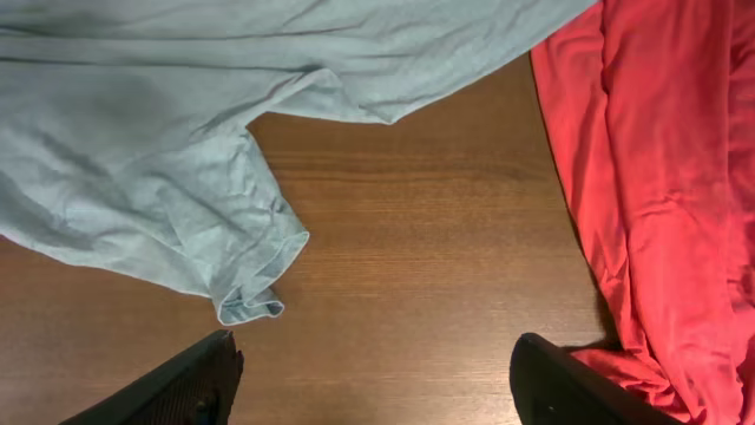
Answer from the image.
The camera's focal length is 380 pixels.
- How far forward must the end effector still travel before its fingertips draw even with the fabric seen at 645,66? (in cm) No need to be exact.
- 32 centimetres
- Which side of the fingers is the fabric seen at 645,66 on, and how far over? (in cm) No need to be exact.
- 26 centimetres to the right
- Which direction, up or down in its own view, must the hand go to point right at the fabric seen at 645,66?
- up
